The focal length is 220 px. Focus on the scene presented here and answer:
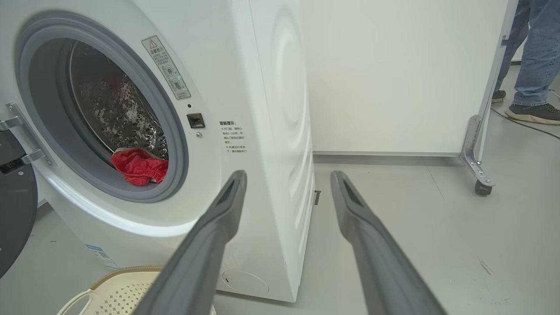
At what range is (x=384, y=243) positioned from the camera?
0.225 ft

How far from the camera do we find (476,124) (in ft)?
2.438

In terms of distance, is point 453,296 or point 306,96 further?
point 306,96

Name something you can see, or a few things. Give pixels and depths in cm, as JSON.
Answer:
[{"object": "metal castor bracket", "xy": [477, 166], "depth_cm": 75.8}, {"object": "white panel", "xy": [393, 79], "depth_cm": 73.6}]

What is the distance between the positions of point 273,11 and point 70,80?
418 millimetres

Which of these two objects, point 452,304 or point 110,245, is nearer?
point 452,304

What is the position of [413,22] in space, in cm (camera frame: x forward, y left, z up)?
(63.8, -42.3, 46.2)

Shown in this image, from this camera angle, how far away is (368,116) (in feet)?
2.708

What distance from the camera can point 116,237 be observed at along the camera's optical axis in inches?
19.88

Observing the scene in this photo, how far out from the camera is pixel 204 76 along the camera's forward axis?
248 mm

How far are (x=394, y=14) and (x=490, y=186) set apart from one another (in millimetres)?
636

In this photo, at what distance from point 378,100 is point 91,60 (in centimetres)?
83.1

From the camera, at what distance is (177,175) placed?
366mm

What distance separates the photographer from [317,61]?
76.6 cm

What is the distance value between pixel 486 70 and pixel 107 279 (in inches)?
48.26

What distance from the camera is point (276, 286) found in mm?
468

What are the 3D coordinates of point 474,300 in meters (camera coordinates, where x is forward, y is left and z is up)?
(0.454, -0.448, -0.293)
